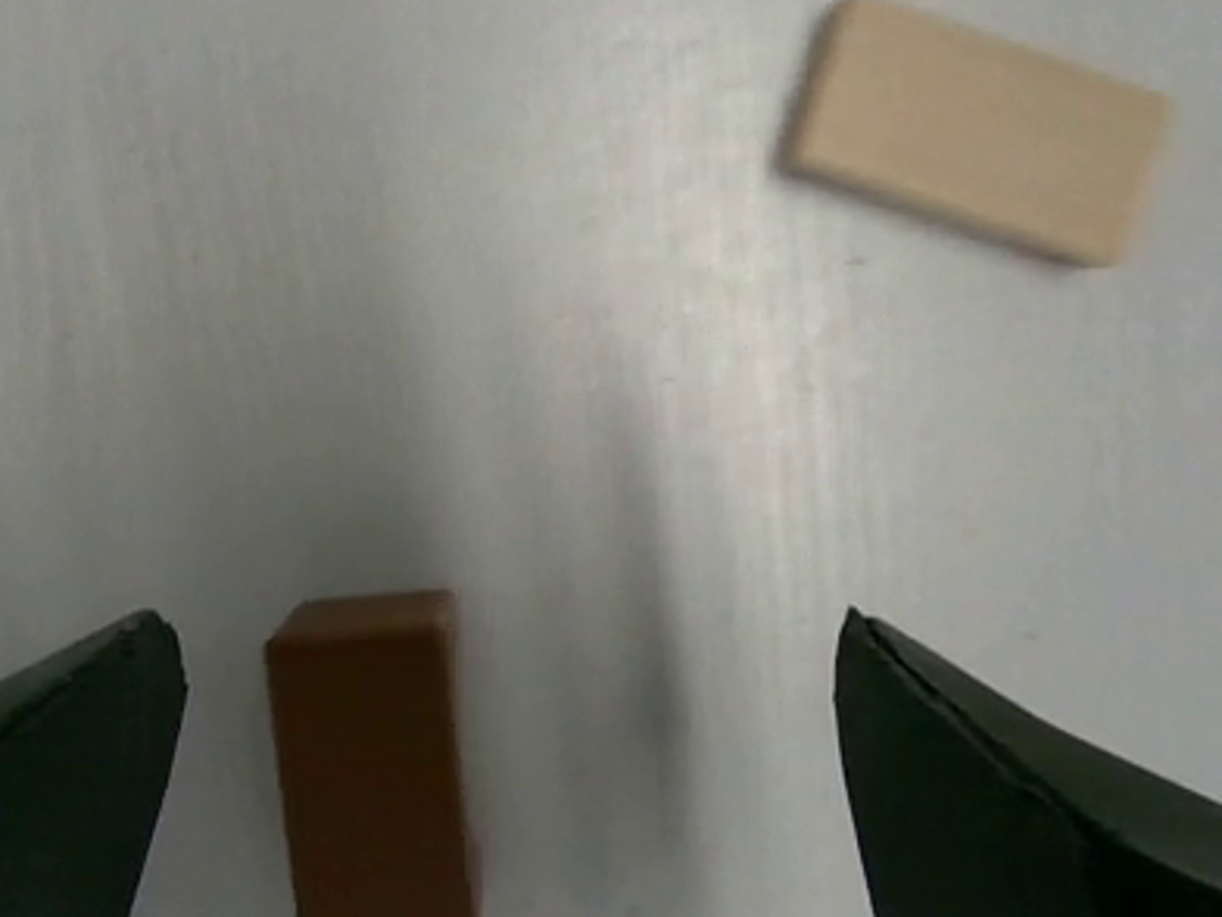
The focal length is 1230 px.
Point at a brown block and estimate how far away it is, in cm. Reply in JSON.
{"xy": [360, 669], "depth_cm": 19.8}
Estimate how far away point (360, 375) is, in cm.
22.2
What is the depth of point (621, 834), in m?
0.234
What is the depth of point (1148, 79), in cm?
21.8
